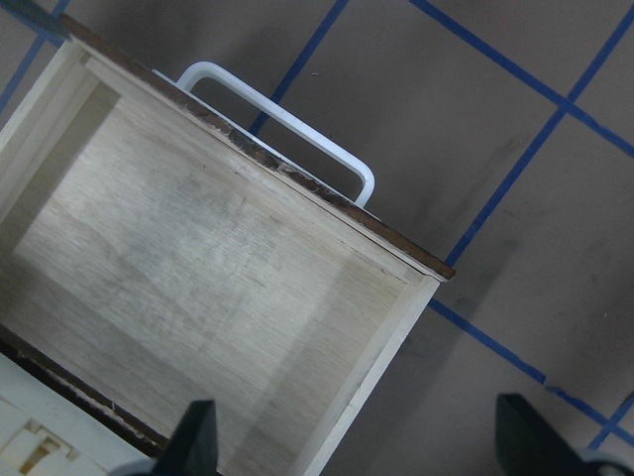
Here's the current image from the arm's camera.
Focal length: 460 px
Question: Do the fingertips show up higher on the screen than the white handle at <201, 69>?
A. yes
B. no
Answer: B. no

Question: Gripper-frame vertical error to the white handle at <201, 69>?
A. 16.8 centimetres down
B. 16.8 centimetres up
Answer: B. 16.8 centimetres up

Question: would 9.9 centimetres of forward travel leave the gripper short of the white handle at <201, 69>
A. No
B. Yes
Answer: B. Yes

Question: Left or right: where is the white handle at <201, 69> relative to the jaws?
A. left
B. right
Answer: A. left

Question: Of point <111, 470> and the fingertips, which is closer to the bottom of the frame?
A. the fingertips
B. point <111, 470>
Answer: B. point <111, 470>

